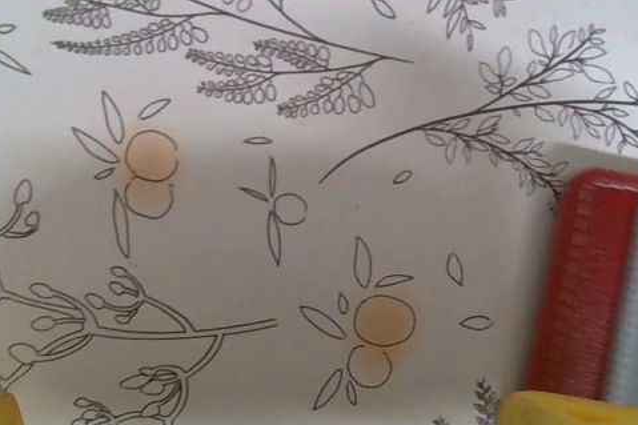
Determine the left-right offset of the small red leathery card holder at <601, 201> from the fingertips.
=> Around 6.5 centimeters to the right.
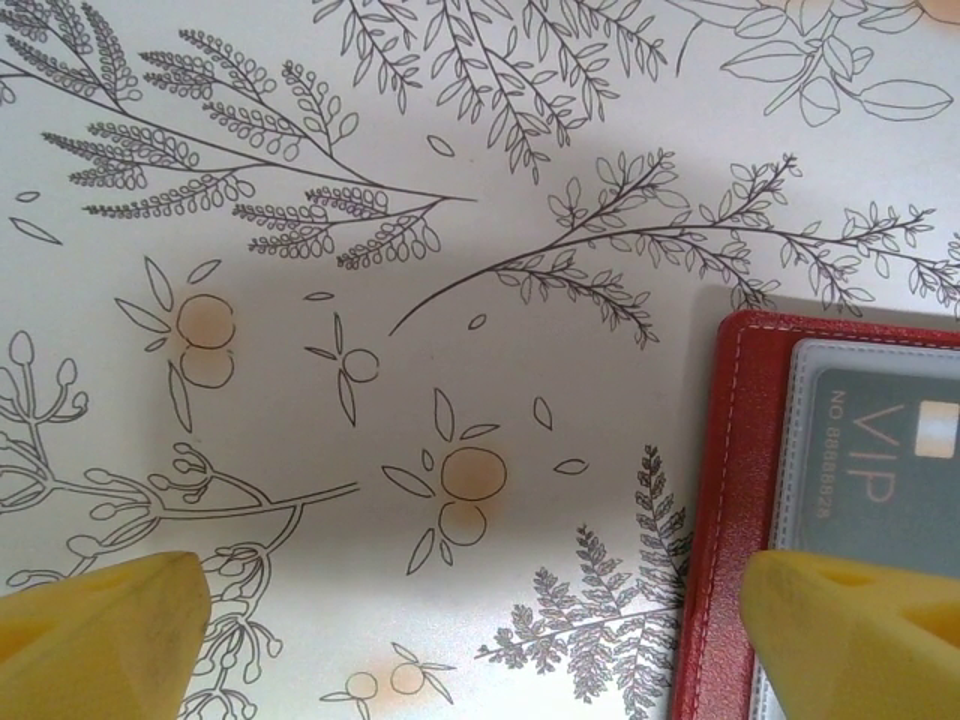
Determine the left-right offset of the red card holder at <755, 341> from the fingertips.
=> Around 5.0 centimeters to the right.
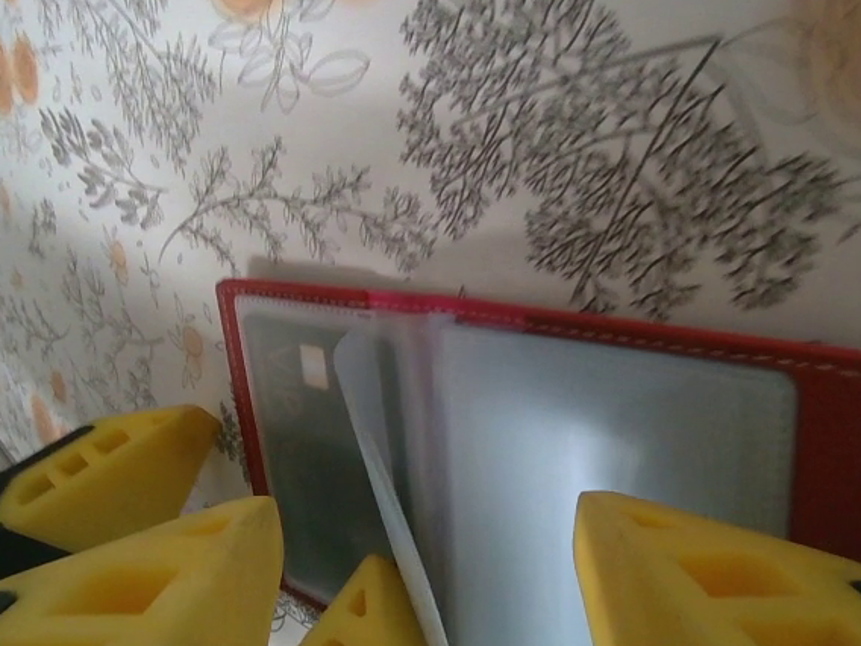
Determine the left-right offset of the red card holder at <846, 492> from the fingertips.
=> Around 5.9 centimeters to the right.
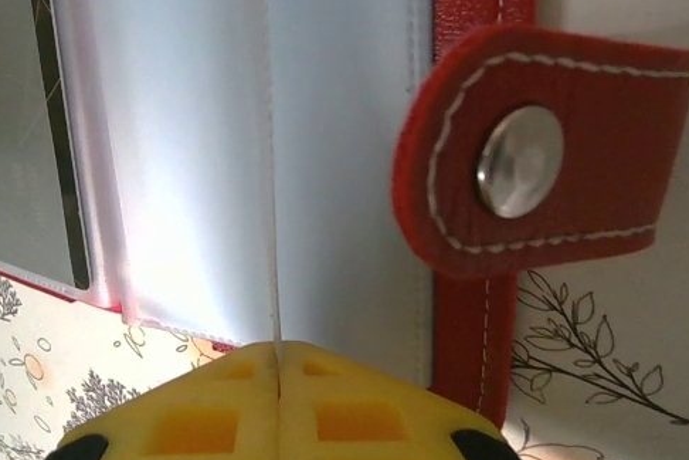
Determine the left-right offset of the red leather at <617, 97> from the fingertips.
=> Around 3.1 centimeters to the right.
